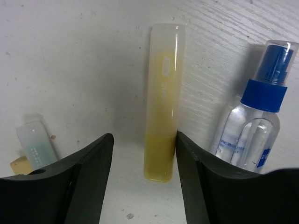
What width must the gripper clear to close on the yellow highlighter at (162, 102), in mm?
~24 mm.
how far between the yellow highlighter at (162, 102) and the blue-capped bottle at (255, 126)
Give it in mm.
~62 mm.
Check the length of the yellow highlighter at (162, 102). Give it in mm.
~118 mm.
